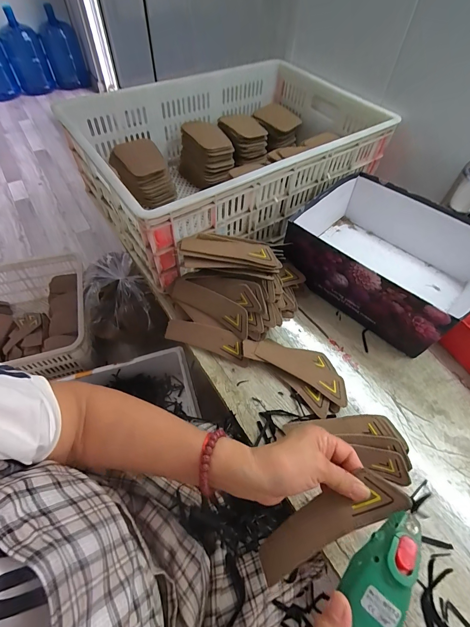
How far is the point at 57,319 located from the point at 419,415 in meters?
1.13

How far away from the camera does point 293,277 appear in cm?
56.2

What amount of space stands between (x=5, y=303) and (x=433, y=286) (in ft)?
4.84

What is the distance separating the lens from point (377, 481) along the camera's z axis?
285mm

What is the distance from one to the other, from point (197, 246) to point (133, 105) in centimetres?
46.1

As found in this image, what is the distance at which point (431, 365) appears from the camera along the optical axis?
20.29 inches

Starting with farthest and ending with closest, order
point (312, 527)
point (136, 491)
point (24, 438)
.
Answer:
point (136, 491) > point (312, 527) > point (24, 438)

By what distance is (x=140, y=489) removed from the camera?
35.0cm

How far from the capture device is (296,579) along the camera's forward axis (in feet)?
1.26

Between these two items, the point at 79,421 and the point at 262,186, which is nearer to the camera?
the point at 79,421

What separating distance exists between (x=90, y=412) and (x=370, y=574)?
0.28 m

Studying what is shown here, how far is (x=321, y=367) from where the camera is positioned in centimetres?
49.6

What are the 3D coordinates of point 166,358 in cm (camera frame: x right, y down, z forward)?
(-21.3, 13.9, 93.5)

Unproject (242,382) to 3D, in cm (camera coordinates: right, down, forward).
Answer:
(1.3, 11.0, 48.2)

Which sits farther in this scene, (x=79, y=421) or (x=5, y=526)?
(x=79, y=421)

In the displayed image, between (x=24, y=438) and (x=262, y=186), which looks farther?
(x=262, y=186)

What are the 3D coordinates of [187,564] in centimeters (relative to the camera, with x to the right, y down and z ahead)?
(-4.8, 25.6, 30.7)

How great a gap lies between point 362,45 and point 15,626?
1.39 meters

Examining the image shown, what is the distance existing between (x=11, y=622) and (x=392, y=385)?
0.50 meters

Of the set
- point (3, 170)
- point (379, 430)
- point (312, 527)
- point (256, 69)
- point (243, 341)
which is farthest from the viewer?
point (3, 170)

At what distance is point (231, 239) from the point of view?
52.7cm

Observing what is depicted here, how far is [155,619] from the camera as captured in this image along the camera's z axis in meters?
0.23

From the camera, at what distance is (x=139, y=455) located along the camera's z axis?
0.976ft
